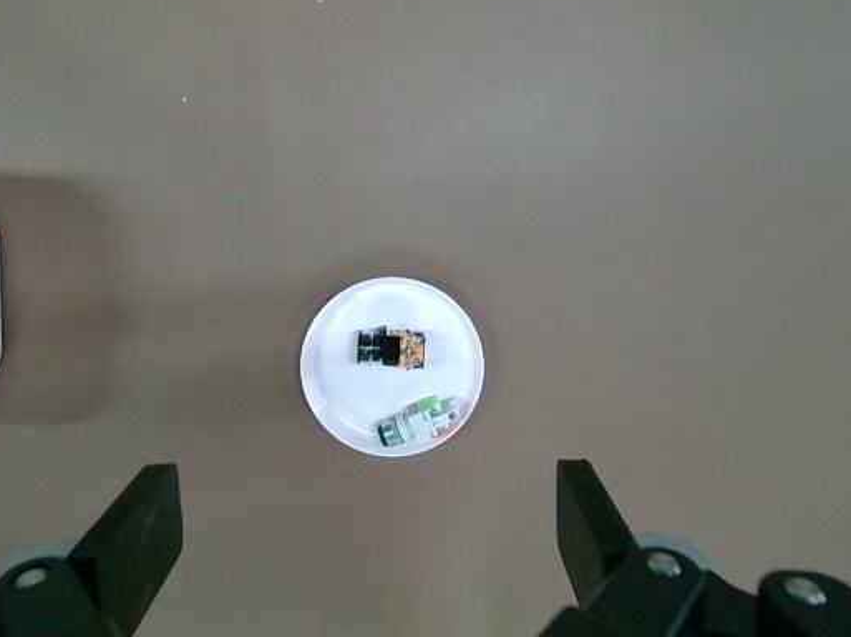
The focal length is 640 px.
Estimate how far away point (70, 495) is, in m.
0.673
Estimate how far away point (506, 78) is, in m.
0.639
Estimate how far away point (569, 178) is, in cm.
64.7
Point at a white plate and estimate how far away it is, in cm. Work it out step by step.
Pixel: (349, 395)
Endpoints: (301, 366), (483, 366)
Size in pixels = 483 - 301 = 182 px
True size ≈ 18.5 cm
Depth = focal length × true size / size in pixels = 640 × 18.5 / 182 = 65.1 cm
